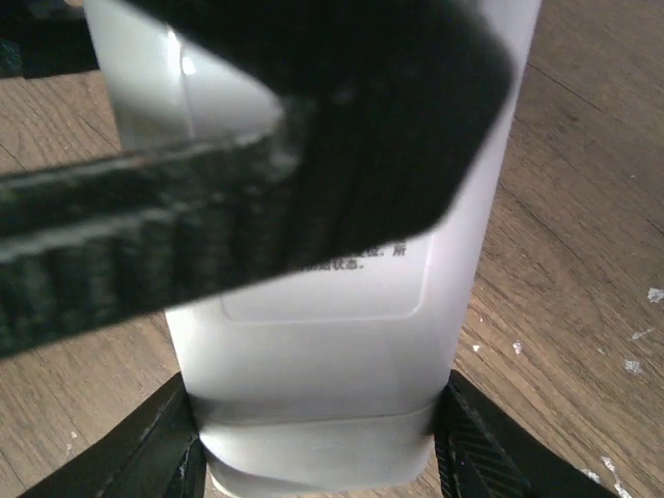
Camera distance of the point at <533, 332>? approximately 9.4 inches
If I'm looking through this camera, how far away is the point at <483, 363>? approximately 9.4 inches
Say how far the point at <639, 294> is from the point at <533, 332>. approximately 2.5 inches
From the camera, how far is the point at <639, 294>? approximately 9.2 inches
